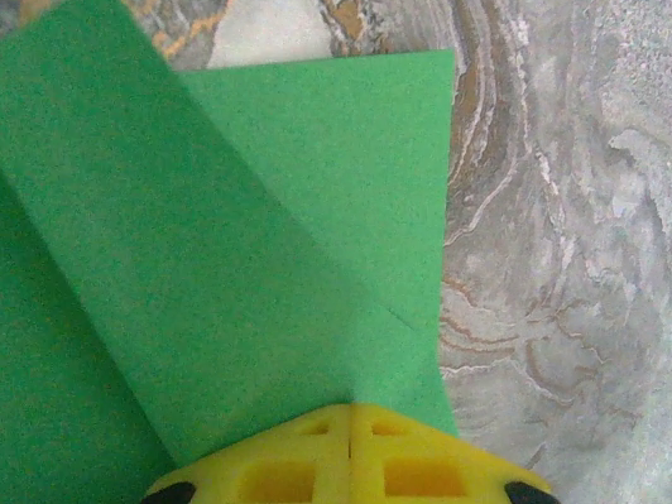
Input: Now determine: the surface at (579, 144) or the surface at (252, 60), which is farther from the camera? Return JSON.
Output: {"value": "surface at (579, 144)"}
Input: Tell me the distance from the viewpoint to the paper at pixel (206, 233). Use cm. Return JSON.
Output: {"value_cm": 6.4}
Input: Does the gap between the lens and the surface at (231, 498) exceed 12 centimetres? Return JSON.
Output: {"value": false}
Input: Tell me the distance between the paper at pixel (206, 233) and the surface at (57, 119). Use cm. Return JSON.
Output: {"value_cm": 2.1}
Input: Where along the depth axis is the surface at (225, 13), counting from the camera, in cm? Return JSON.
Output: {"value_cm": 6.0}
Input: Say the depth of the surface at (456, 121). Use cm. Return JSON.
Output: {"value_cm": 9.3}
Input: What's the camera's distance to the surface at (57, 119), in cm? Return JSON.
Output: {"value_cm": 5.1}
Input: Give the 3D distance separating the surface at (296, 500) and the surface at (252, 60). Use cm. Return JSON.
Output: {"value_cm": 6.2}
